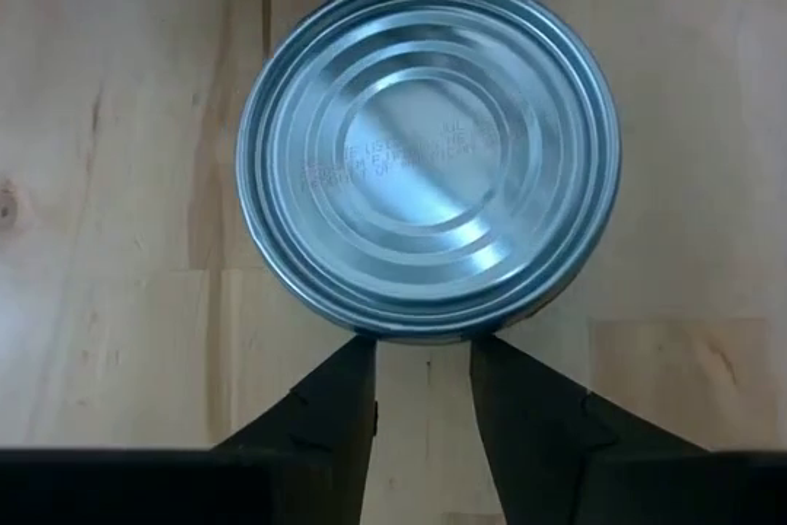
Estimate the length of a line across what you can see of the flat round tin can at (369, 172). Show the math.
Actual size ≈ 7.5 cm
Edge pixels: (236, 172), (618, 172)
Apparent size = 618 − 236 = 382 px
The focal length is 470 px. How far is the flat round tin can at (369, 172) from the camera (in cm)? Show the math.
Depth = focal length × actual size / apparent size = 470 × 7.5 / 382 = 9.2 cm
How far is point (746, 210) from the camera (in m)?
0.121
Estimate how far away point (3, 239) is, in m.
0.143
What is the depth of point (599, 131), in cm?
8.9
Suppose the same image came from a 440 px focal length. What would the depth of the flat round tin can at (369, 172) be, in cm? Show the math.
Depth = focal length × actual size / apparent size = 440 × 7.5 / 382 = 8.6 cm
